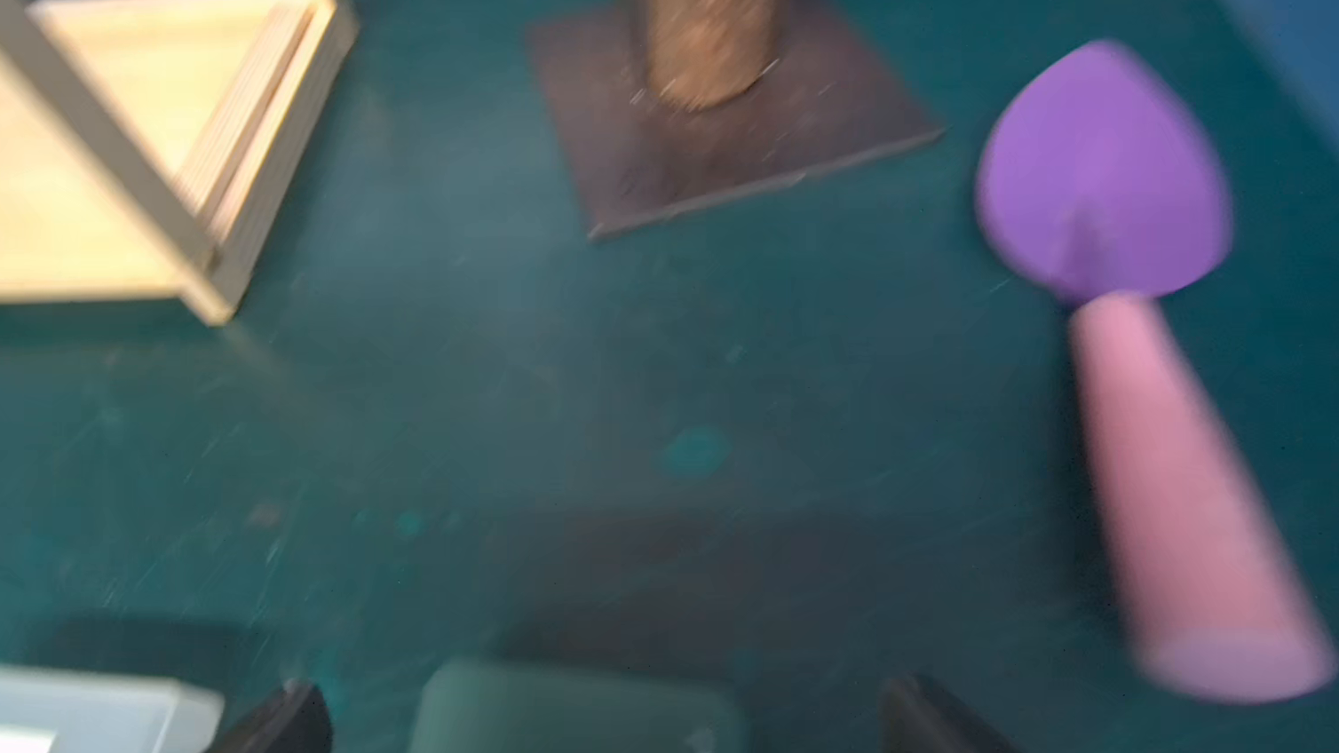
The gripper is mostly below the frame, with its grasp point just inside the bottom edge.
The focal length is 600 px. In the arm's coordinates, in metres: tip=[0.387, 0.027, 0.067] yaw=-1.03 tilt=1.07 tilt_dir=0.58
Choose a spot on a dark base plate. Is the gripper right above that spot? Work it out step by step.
Dark base plate: pixel (832, 113)
Spot straight below the gripper: (606, 751)
Gap right in the picture ≈ 0.096 m
Gap up in the picture ≈ 0.220 m
Picture right, in the arm's axes = (cos(yaw), sin(yaw)) = (cos(-1.03), sin(-1.03)) = (0.515, -0.857)
Picture up, in the arm's axes = (-sin(yaw), cos(yaw)) = (0.857, 0.515)
Move = gap right * picture right + gap up * picture up = 0.096 * (0.515, -0.857) + 0.220 * (0.857, 0.515) = (0.238, 0.031) m
Target = tip + move = (0.387, 0.027) + (0.238, 0.031) = (0.625, 0.058) m
Length of the move = sqrt(0.238^2 + 0.031^2) = 0.240 m
Lined up (within 0.02 m)? 0.240 >= 0.02, so no
